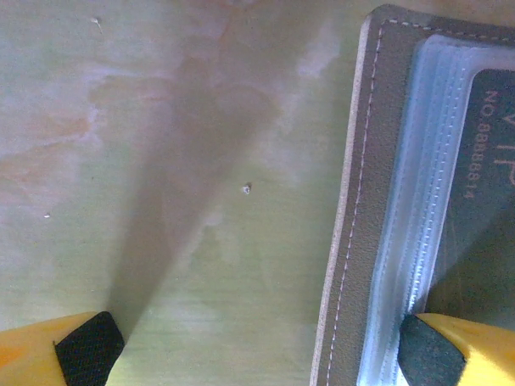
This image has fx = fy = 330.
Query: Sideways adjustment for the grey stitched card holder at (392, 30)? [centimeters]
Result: My estimate is 3.2 centimeters right.
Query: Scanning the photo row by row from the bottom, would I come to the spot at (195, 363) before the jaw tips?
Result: Yes.
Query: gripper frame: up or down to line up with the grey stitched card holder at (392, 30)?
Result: Shift up.
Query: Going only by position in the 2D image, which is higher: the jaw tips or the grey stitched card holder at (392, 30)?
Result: In the 2D image, the grey stitched card holder at (392, 30) appears higher than the jaw tips.
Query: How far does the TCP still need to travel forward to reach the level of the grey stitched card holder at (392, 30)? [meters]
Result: Around 0.024 meters forward.
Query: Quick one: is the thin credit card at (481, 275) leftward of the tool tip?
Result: no
